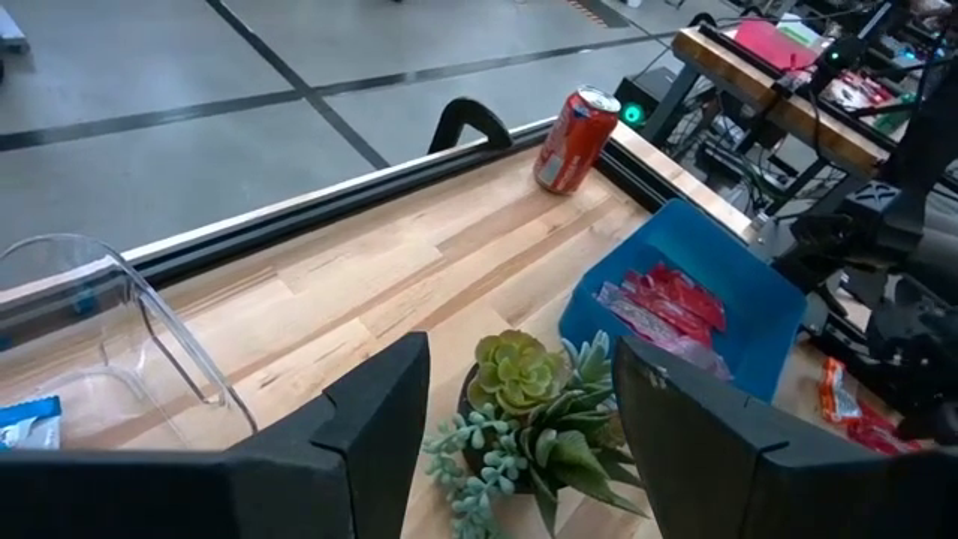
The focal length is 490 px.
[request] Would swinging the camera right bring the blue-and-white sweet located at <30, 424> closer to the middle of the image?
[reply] No.
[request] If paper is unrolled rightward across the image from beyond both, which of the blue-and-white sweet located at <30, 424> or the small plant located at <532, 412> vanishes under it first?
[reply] The blue-and-white sweet.
